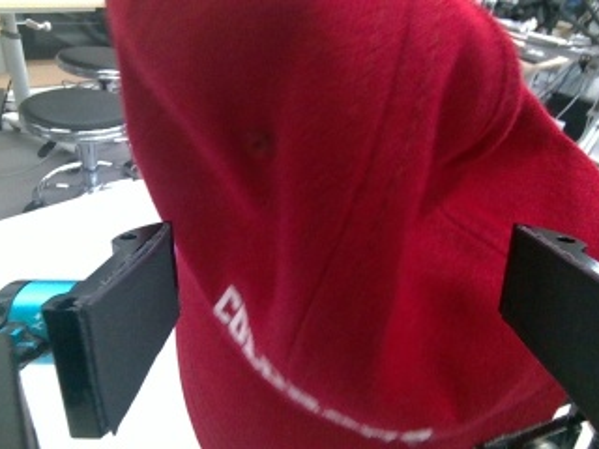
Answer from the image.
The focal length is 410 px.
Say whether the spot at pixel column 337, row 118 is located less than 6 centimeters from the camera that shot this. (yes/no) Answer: no
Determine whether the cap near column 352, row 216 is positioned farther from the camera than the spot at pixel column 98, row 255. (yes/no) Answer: no
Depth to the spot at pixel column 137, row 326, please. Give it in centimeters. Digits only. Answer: 7.7
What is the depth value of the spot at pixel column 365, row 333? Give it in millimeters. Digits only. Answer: 96
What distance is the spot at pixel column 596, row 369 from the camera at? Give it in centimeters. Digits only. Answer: 7.1
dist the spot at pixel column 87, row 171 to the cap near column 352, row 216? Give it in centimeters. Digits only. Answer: 148.6
